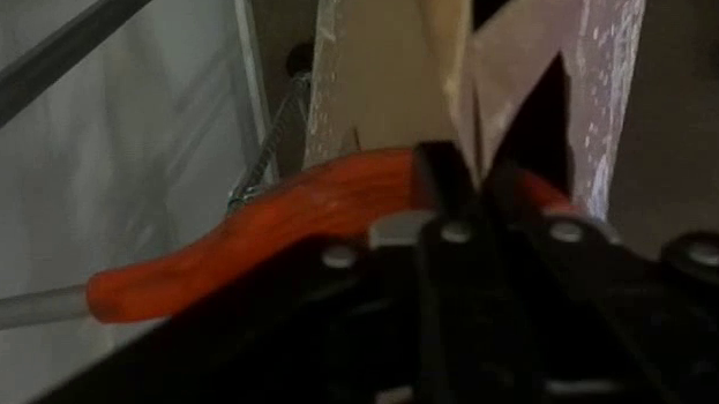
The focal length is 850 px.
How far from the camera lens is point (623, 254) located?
0.126 m

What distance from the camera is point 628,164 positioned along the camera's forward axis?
177.8 centimetres

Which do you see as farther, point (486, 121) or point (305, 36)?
point (305, 36)

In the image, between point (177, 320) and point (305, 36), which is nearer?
point (177, 320)

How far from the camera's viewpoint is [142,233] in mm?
1117

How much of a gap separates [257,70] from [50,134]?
0.873m

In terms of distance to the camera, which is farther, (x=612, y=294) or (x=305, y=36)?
(x=305, y=36)

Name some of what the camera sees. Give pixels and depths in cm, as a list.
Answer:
- orange hook (264,231): 18.0 cm

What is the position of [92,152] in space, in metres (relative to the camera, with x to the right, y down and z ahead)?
(-0.312, -0.058, 0.972)

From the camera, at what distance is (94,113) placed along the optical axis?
0.974 metres

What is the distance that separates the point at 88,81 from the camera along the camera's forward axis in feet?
3.158

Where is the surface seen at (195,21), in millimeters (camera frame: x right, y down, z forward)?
(-273, -300, 1373)

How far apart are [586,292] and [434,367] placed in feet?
0.098

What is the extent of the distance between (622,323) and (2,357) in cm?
77.4

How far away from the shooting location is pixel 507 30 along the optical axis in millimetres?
149

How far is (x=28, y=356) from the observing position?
0.819 m

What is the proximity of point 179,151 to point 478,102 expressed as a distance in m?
1.163

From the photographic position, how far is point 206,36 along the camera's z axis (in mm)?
1428
